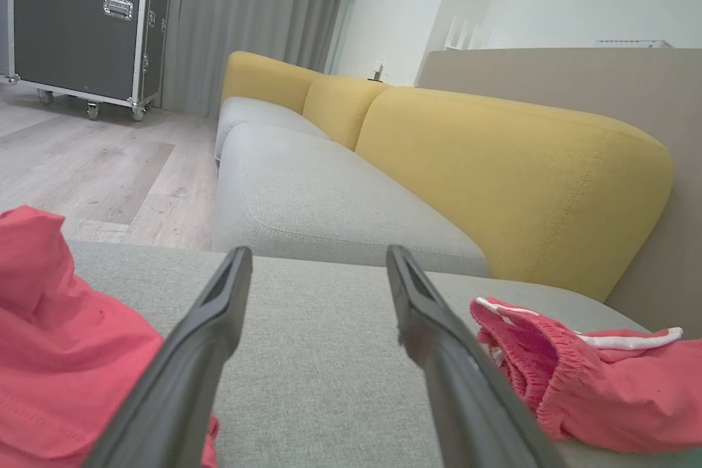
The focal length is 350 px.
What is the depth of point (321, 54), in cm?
336.5
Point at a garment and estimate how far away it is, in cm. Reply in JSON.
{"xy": [634, 391], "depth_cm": 22.9}
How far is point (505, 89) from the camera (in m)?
1.252
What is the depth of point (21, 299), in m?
0.172
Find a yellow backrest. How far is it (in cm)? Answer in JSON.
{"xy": [546, 177], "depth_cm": 71.5}
